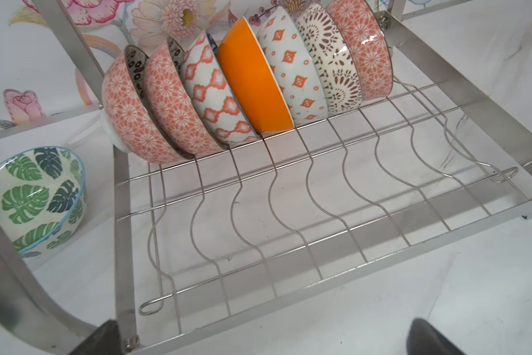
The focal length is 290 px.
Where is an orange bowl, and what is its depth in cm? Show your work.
Pixel: (255, 77)
Edges: (232, 90), (270, 71)
Size in pixels = √((270 − 232)² + (90 − 71)²) = 42 px
Actual size ≈ 3.8 cm
Distance from the camera = focal length × actual size / size in pixels = 290 × 3.8 / 42 = 26.2 cm
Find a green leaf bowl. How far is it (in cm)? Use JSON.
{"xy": [34, 198], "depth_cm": 33.2}
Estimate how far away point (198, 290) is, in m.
0.271
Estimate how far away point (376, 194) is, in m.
0.309
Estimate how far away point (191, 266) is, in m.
0.285
